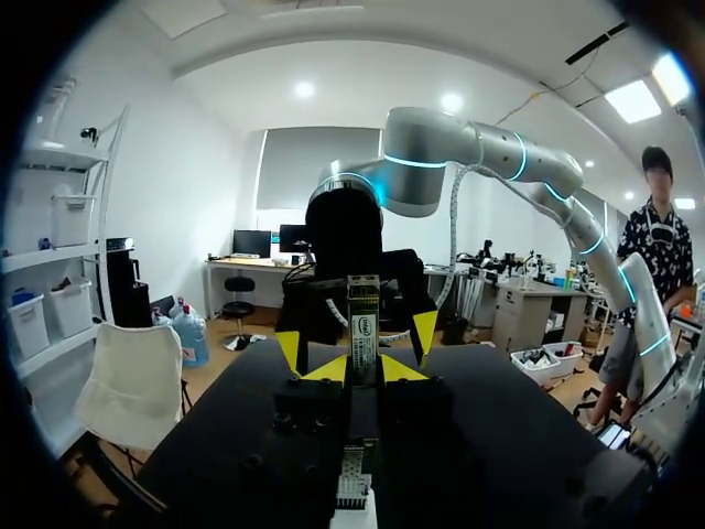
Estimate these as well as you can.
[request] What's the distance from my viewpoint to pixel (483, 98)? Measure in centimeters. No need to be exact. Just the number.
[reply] 153
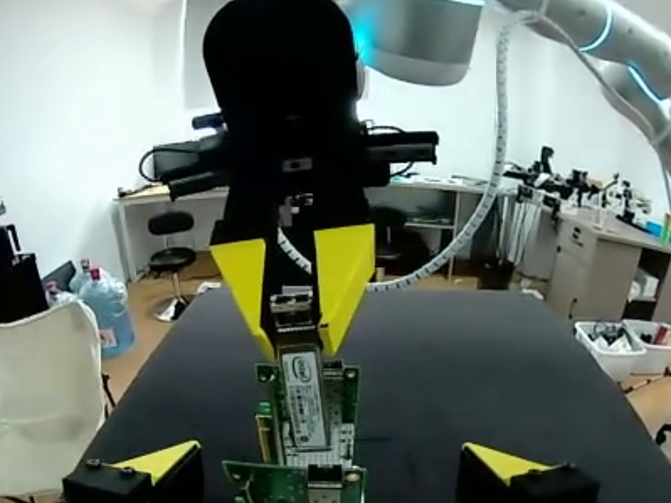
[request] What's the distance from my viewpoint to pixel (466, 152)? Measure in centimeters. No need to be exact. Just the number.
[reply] 280
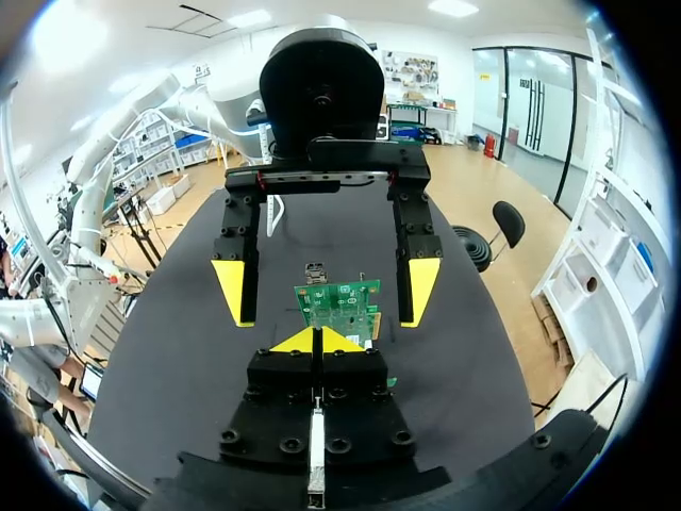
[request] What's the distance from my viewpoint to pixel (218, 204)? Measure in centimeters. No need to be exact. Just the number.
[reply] 61
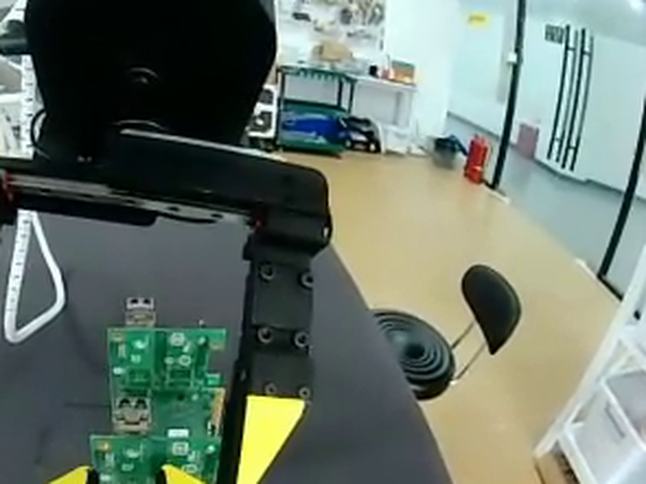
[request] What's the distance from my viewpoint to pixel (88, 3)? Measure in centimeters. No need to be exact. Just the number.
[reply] 9
